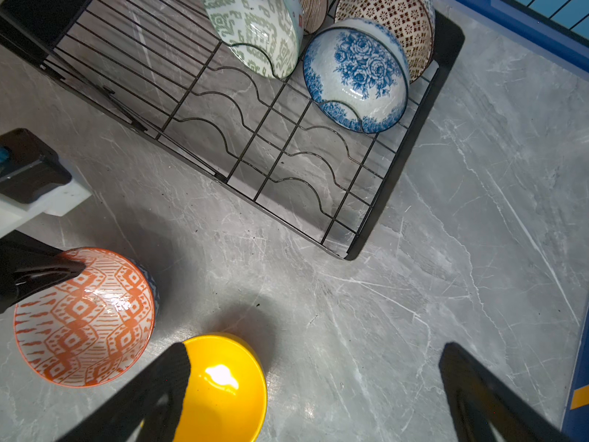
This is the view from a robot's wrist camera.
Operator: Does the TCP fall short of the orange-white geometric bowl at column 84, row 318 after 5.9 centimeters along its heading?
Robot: yes
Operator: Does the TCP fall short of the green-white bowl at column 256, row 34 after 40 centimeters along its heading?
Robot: no
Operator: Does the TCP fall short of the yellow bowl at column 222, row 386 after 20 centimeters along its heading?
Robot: no
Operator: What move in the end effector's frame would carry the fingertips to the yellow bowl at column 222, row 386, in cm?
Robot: Measured from the fingertips in the end effector's frame, the yellow bowl at column 222, row 386 lies 10.1 centimeters left, 18.9 centimeters down and 10.1 centimeters forward.
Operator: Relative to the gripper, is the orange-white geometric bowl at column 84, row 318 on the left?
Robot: yes
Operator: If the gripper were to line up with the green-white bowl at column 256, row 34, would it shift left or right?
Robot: I'm going with left.
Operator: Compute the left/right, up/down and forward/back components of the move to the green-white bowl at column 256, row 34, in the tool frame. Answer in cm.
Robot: The gripper should go 7.1 centimeters left, 13.4 centimeters up and 30.5 centimeters forward.
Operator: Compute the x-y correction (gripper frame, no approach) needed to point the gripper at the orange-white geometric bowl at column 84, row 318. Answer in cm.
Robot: Go 23.6 centimeters left and 11.5 centimeters down.
